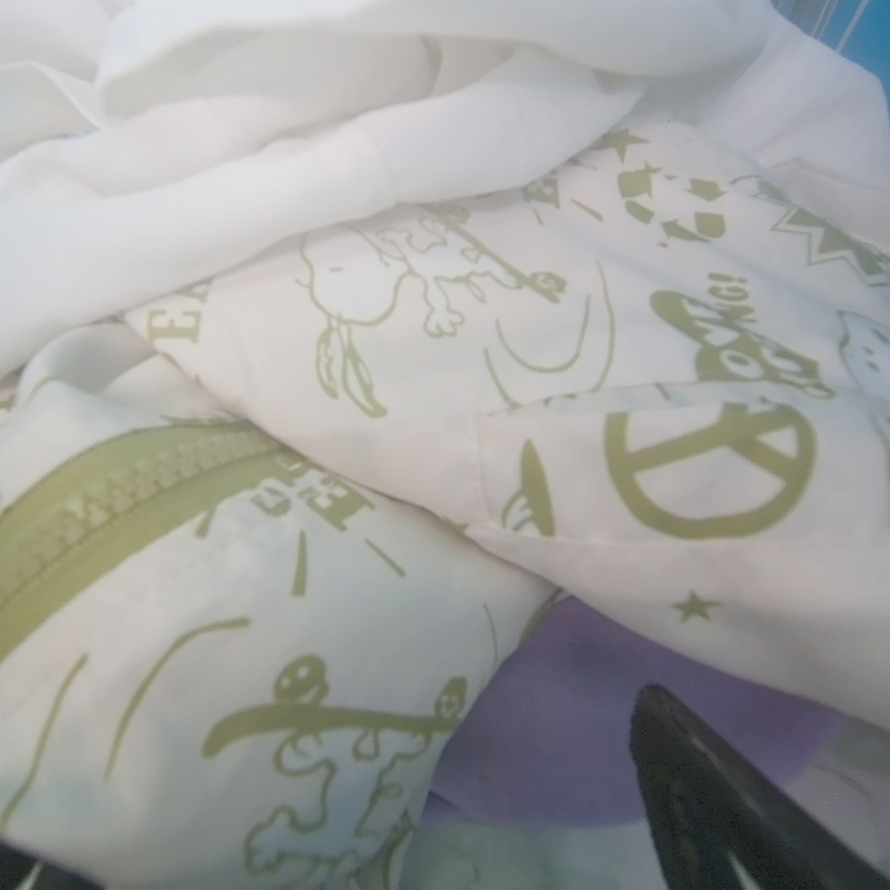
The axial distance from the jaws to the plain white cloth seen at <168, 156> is 2.2 inches.
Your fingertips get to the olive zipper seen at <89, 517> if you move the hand 1.6 inches left, 1.7 inches up and 0.1 inches back.
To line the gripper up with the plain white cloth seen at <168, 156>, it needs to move 1.7 inches left.
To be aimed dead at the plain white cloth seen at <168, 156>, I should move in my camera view up.
